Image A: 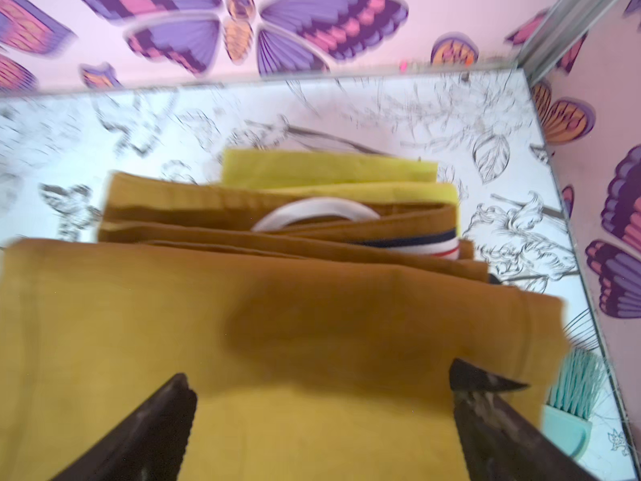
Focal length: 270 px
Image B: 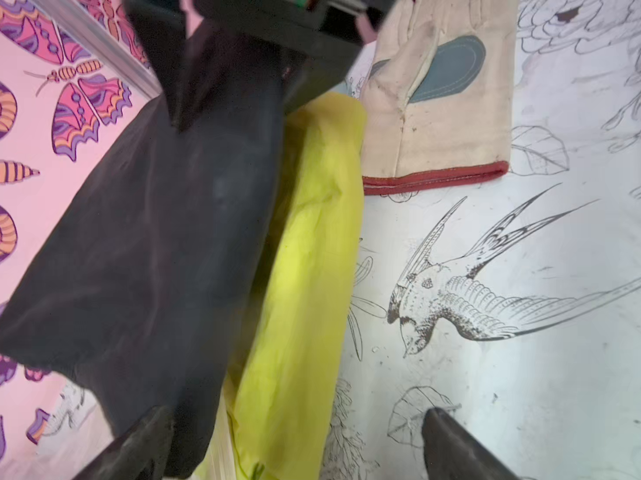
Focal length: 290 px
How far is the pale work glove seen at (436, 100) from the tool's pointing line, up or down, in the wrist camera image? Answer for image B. 8.7 centimetres up
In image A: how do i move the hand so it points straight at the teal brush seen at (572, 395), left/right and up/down 24.8 centimetres right, 16.5 centimetres down
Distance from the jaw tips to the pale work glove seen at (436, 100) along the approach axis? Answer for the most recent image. 23.4 centimetres
